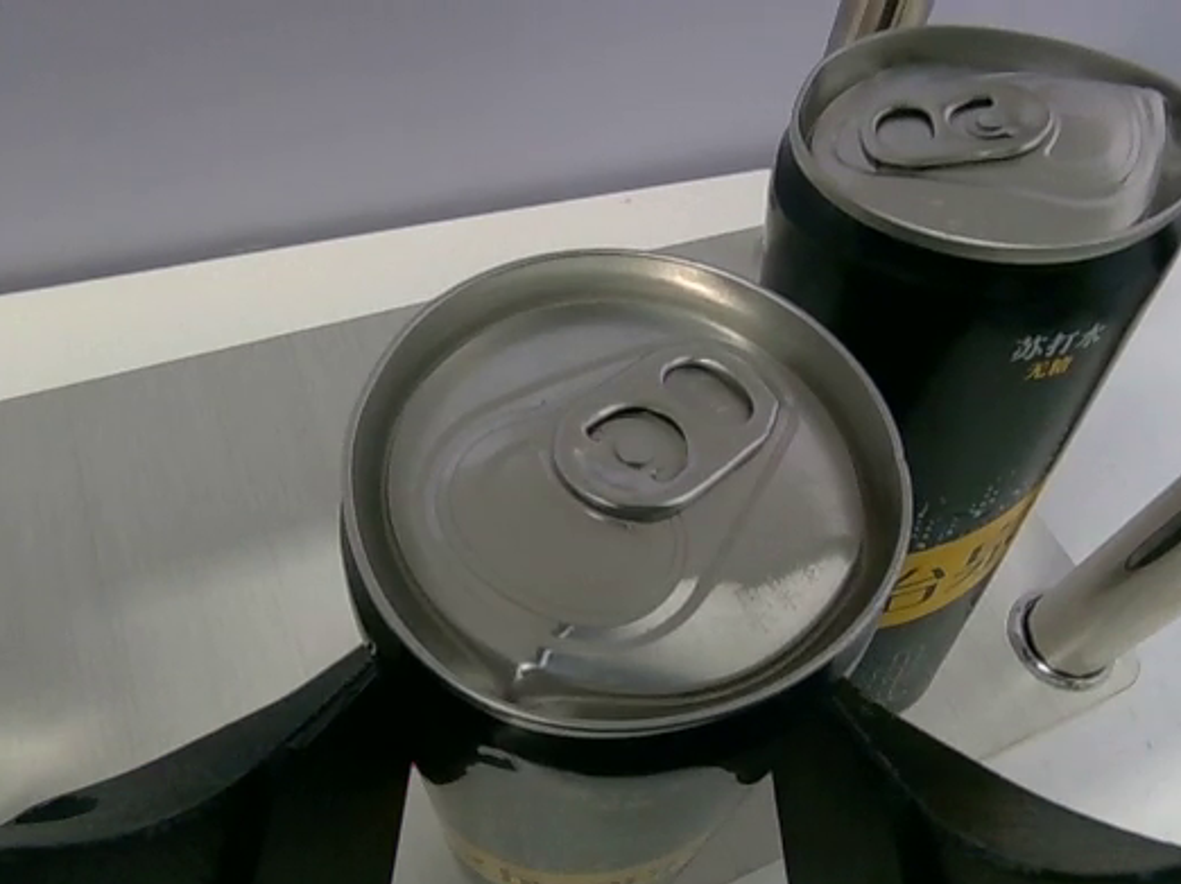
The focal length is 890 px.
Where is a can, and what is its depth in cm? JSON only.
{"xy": [983, 193], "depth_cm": 10.8}
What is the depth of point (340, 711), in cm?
10.6
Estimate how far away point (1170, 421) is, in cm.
38.8
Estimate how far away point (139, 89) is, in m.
0.30
